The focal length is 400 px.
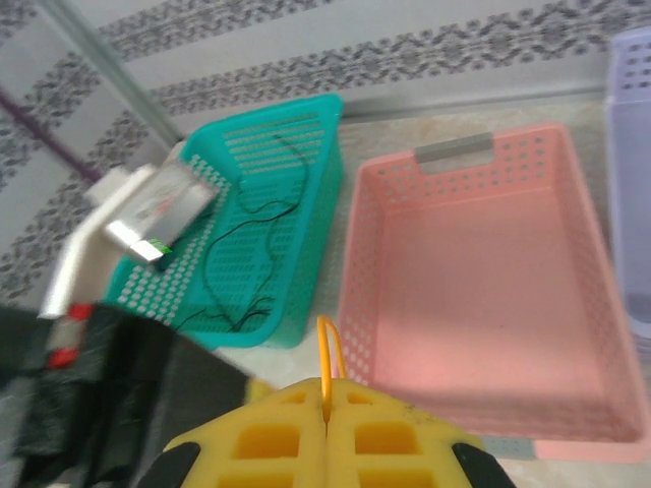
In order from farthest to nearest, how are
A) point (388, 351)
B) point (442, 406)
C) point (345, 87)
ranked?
point (345, 87) → point (388, 351) → point (442, 406)

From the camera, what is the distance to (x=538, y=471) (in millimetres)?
303

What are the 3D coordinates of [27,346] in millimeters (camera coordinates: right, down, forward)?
(-92, 30, 123)

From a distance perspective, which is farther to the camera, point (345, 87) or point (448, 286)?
point (345, 87)

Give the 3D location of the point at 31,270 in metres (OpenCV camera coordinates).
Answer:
(-0.518, 0.040, 0.695)

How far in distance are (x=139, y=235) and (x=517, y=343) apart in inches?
13.00

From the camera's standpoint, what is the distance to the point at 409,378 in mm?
379

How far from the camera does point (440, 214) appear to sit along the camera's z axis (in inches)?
18.57

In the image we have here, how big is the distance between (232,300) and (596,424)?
0.405 meters

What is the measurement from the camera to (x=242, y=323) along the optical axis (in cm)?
49.8

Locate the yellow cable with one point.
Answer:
[323,351]

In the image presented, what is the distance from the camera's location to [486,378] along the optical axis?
35.2 cm

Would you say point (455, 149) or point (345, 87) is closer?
point (455, 149)

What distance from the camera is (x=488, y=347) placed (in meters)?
0.366

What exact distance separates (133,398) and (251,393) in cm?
4.2

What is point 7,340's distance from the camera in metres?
0.125

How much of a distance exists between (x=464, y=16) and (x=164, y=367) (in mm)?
534

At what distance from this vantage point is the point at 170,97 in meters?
0.815
